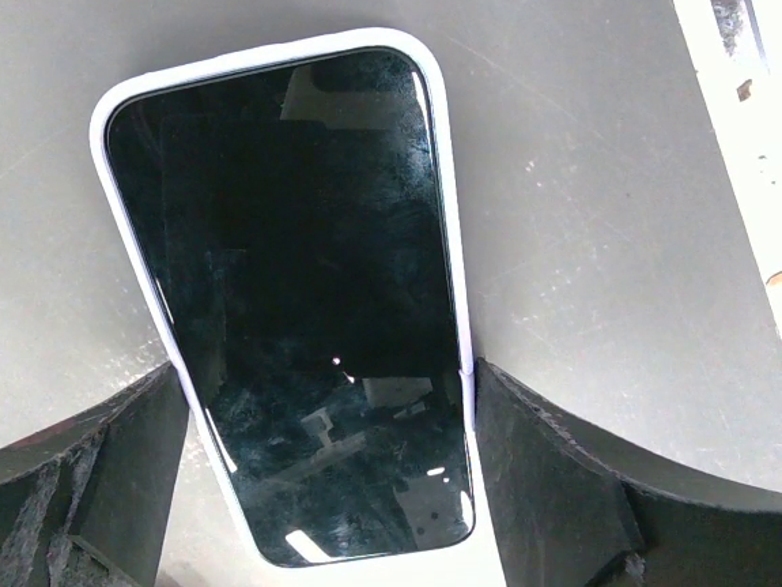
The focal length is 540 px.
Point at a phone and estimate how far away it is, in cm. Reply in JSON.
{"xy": [279, 179], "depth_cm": 11.7}
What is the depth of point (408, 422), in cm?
14.5
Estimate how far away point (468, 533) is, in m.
0.163
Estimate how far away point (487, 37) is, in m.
0.113
